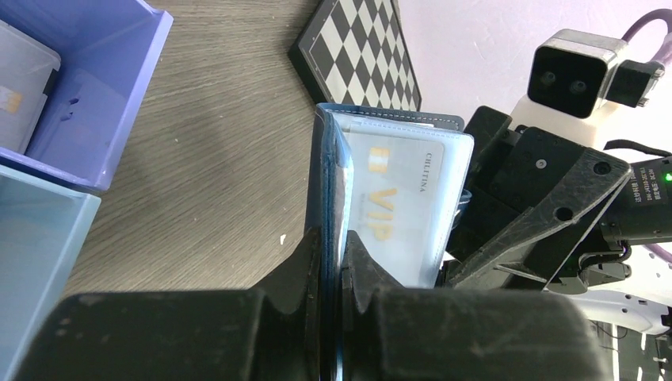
Work out how far the pale credit card located at [396, 190] is from the camera's viewpoint.

The distance from the camera to the pale credit card located at [396, 190] comes out to 5.9in.

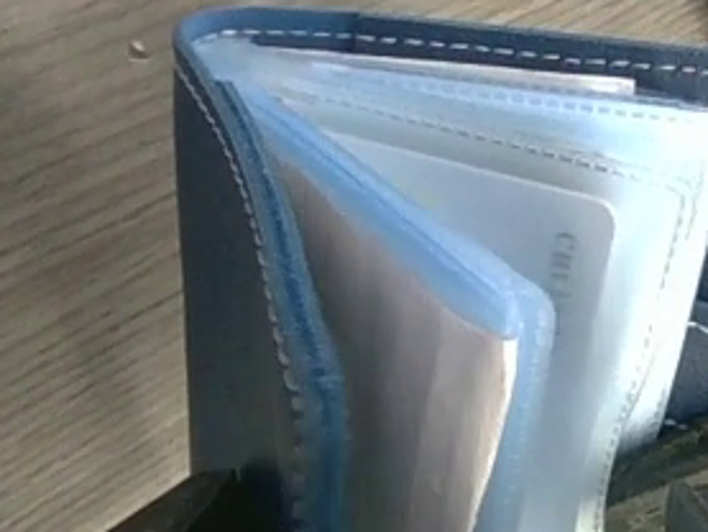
Work out how far the spot at [607, 487] is from the camera's viewpoint.

The distance from the camera to the spot at [607, 487] comes out to 5.9in.

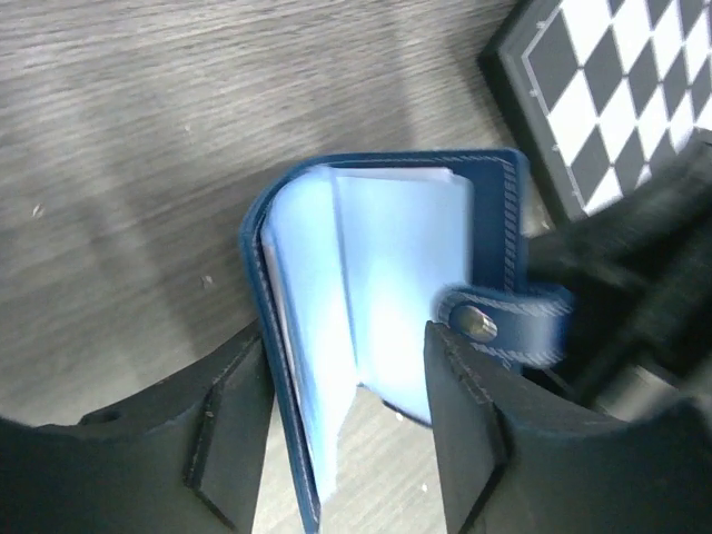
Work out how far the spot at [170, 128] is from the camera's viewpoint.

The distance from the camera to the spot at [170, 128] comes out to 5.8in.

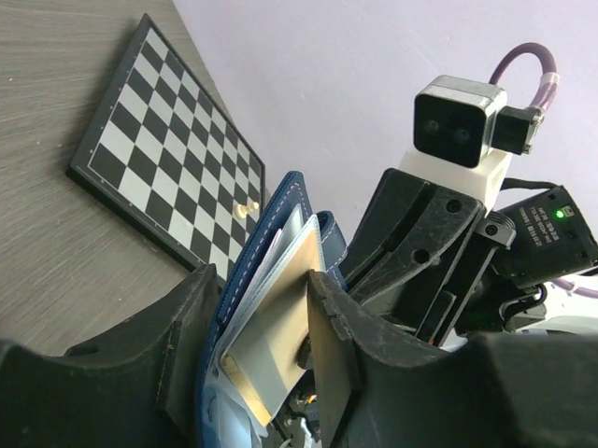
Work out how far the spot at [96, 287] is from the camera's viewpoint.

The distance from the camera to the spot at [96, 287] comes out to 13.1in.

